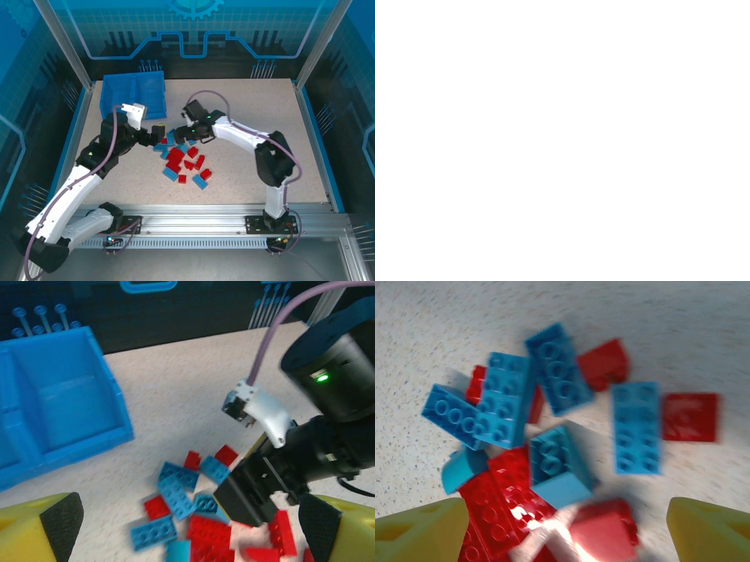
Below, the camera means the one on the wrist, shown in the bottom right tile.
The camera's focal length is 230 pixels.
| L/R of the red brick seen at (606,527) w.r.t. gripper | Right. |
| forward TCP travel left to the red brick seen at (606,527) | 36 millimeters. |
| fingertips to the light blue brick seen at (553,465) | 75 millimeters. |
| vertical aim offset for the red brick seen at (606,527), gripper frame | 55 millimeters down. |
